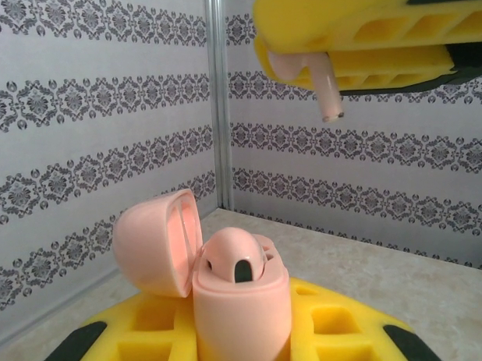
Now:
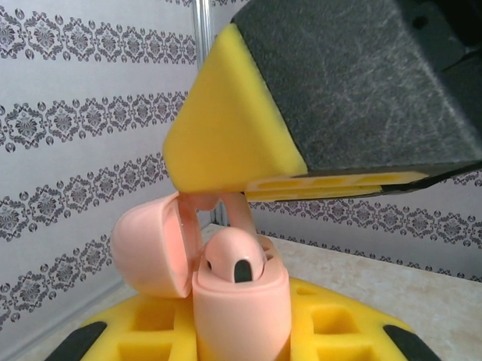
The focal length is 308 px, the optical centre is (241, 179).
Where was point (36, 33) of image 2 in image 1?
[47, 9]
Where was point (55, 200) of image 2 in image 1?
[66, 179]
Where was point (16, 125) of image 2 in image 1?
[28, 103]
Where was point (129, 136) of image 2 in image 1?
[138, 117]
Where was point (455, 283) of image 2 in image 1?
[462, 271]
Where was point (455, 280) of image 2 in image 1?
[463, 268]
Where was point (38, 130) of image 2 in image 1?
[49, 108]
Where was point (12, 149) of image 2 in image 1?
[24, 126]
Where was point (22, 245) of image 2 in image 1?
[33, 222]
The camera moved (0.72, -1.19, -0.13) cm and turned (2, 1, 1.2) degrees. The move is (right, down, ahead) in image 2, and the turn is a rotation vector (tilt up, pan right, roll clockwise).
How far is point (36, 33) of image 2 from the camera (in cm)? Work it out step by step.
In image 1: (47, 9)
Lens distortion: small
Without the rotation = (47, 9) rotated by (-2, -1, -1.2) degrees = (40, 25)
Disparity in y = 25 - 33 = -8 px, too small to triangulate
Depth by eye ~ 47.5 cm
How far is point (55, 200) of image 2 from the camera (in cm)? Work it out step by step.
In image 1: (66, 179)
Lens distortion: small
Without the rotation = (66, 179) rotated by (-2, -1, -1.2) degrees = (59, 194)
Disparity in y = 194 - 200 = -6 px, too small to triangulate
Depth by eye ~ 52.9 cm
